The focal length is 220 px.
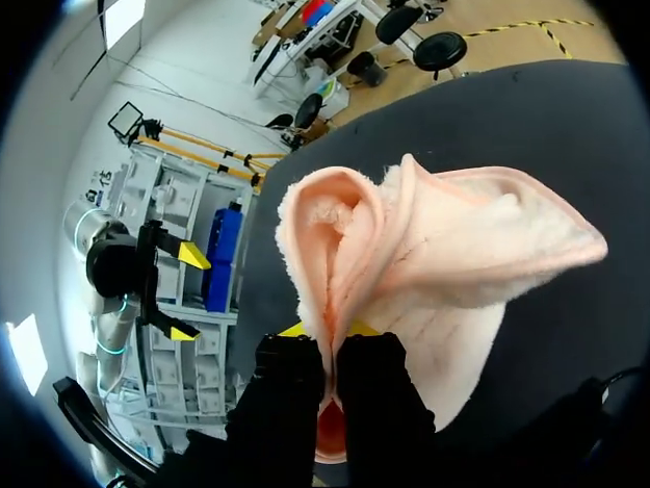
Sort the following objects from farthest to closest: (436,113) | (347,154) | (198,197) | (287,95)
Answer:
1. (287,95)
2. (198,197)
3. (347,154)
4. (436,113)

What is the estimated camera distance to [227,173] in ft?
5.794

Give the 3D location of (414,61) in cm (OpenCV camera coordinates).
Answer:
(42.4, -87.9, 71.8)

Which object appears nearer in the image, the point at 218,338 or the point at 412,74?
the point at 412,74

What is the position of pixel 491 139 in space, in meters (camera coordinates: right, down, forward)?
(0.171, -0.107, 0.158)

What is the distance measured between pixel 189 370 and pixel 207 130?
2.466 metres

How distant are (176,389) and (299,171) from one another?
2517 millimetres

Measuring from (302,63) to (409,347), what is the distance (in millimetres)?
2813

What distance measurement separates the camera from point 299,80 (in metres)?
1.976

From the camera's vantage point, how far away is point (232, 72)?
174.3cm

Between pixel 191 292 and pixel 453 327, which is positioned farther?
pixel 191 292

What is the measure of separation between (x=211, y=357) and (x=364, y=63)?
9.674ft

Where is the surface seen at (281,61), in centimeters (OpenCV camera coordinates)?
(-40.0, -158.0, 139.5)

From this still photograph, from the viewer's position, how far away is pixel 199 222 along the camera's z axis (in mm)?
1915

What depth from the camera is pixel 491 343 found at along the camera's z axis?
0.416 feet

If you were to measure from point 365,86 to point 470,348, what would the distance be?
6.571 ft

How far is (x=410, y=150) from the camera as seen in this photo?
0.810 feet

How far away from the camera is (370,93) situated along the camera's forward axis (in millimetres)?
1444

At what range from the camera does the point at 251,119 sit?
2009mm

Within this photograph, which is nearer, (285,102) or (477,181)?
(477,181)

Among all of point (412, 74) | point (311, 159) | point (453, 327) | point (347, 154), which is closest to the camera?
point (453, 327)

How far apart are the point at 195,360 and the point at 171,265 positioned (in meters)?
0.978

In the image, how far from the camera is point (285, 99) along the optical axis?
2059 mm
